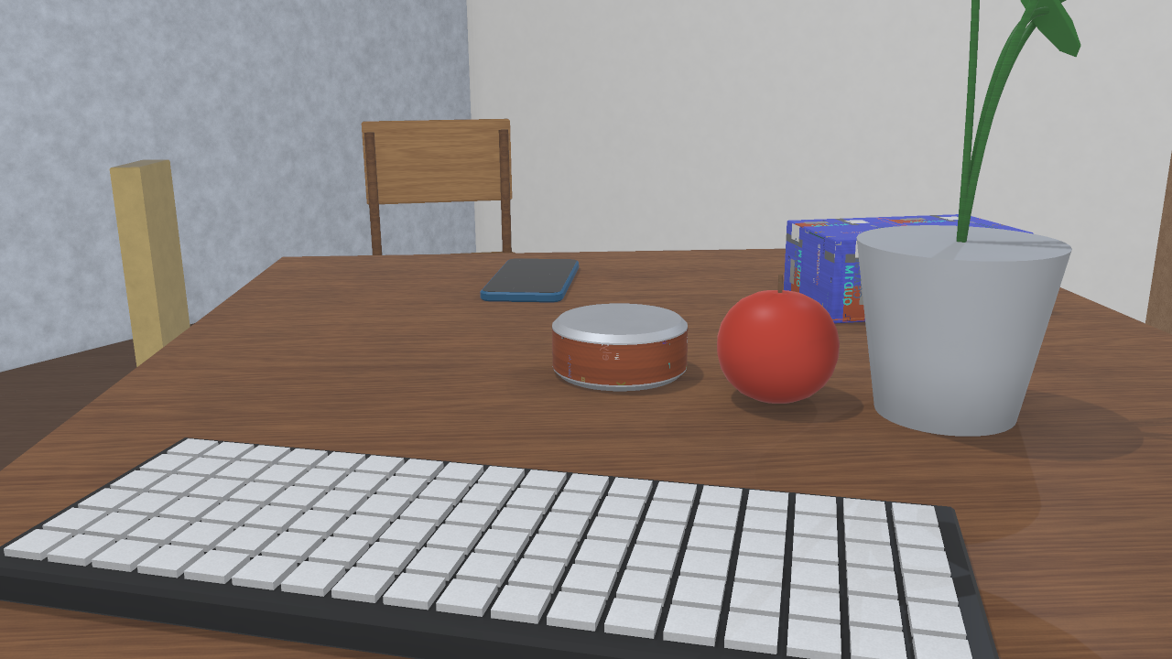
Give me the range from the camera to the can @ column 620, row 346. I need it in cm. 56.2
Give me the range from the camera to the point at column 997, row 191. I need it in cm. 376.6
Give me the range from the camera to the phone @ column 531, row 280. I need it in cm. 83.2
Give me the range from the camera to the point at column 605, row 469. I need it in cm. 46.4
